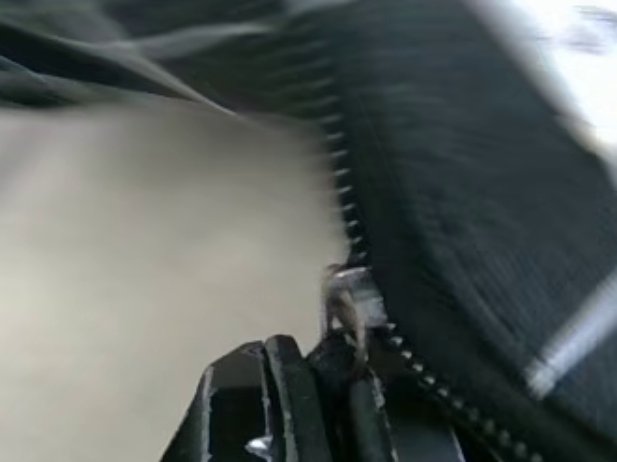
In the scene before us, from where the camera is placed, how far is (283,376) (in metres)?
0.075

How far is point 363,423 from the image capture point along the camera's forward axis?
0.070 metres

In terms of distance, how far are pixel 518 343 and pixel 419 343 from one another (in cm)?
1.0

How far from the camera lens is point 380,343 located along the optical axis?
7.8cm

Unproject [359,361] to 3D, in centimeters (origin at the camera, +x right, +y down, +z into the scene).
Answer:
(0.5, 1.3, 7.6)

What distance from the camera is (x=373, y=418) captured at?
0.228 ft

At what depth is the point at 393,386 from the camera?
7.3cm

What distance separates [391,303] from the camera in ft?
0.267

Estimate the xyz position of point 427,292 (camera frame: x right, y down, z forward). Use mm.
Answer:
(13, 7, 82)

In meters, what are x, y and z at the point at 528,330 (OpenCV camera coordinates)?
(0.023, 0.011, 0.080)

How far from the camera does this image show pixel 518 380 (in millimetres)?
77

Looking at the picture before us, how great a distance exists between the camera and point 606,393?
0.077 meters

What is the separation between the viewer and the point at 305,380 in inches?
2.94
